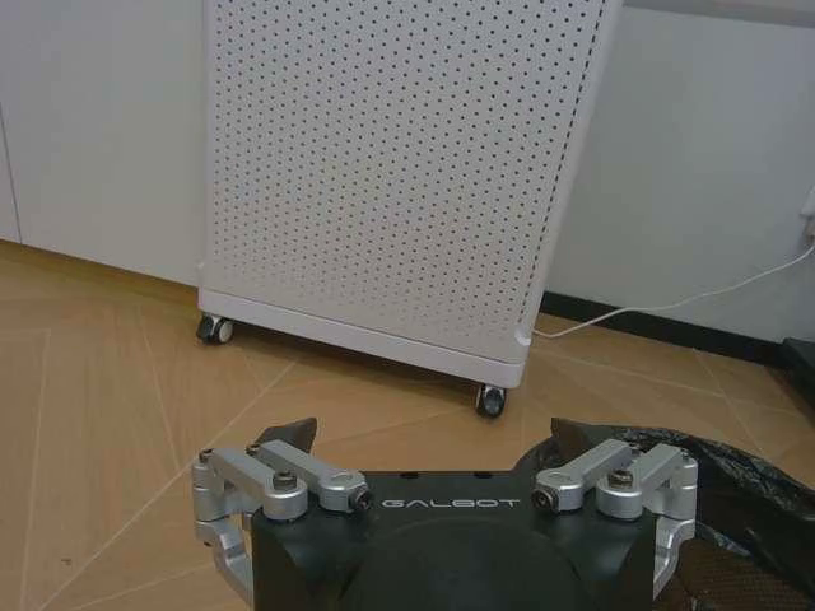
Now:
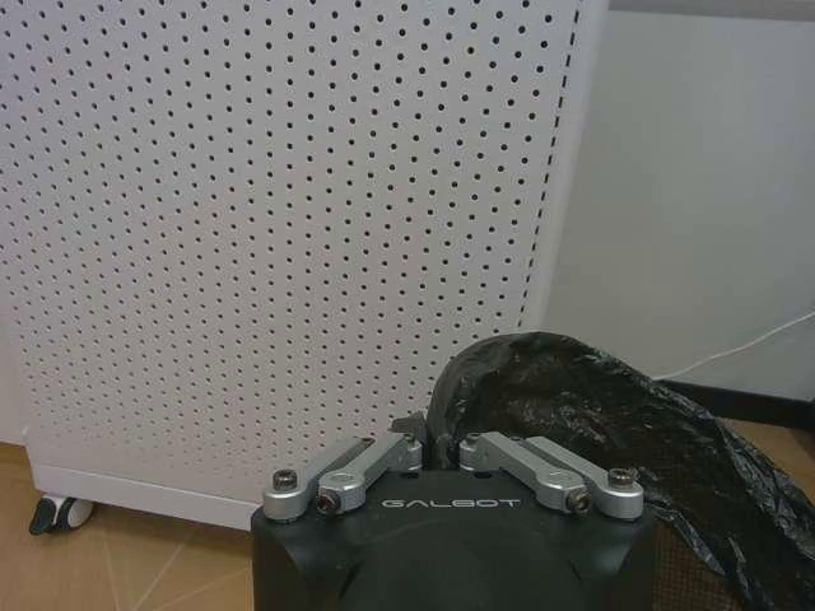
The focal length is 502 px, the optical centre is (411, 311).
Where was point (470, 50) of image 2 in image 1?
[537, 16]
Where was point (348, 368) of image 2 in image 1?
[435, 224]
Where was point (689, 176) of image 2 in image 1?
[697, 145]
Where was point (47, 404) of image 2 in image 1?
[222, 244]
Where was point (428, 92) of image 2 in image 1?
[509, 40]
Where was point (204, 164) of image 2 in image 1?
[361, 79]
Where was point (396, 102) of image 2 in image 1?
[488, 46]
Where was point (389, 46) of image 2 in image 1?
[488, 11]
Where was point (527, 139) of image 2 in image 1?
[567, 74]
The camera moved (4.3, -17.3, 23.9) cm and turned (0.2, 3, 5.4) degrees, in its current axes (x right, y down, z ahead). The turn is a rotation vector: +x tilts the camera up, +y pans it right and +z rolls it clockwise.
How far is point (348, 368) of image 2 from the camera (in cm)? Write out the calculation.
Match in image 1: (435, 224)
Lens distortion: small
With the camera's turn undone = (435, 224) rotated by (-0.2, -3, -5.4) degrees = (401, 225)
Parallax in y = 225 - 368 = -143 px
Pixels from centre = 225 - 311 = -86 px
Depth = (focal length * move down - pixels from centre * move ahead) / parallax = (502 * (-17.3) - (-86) * 23.9) / (-143) = (-8684.6 - (-2055.4)) / (-143) = -6629.2 / (-143) = 46.4 cm
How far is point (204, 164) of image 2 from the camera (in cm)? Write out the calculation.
Match in image 1: (361, 79)
Lens distortion: small
With the camera's turn undone = (361, 79) rotated by (-0.2, -3, -5.4) degrees = (313, 86)
Parallax in x = 313 - 204 = 109 px
Pixels from centre = 313 - 411 = -98 px
Depth = (focal length * move right - pixels from centre * move ahead) / parallax = (502 * 4.3 - (-98) * 23.9) / 109 = (2158.6 - (-2342.2)) / 109 = 4500.8 / 109 = 41.3 cm
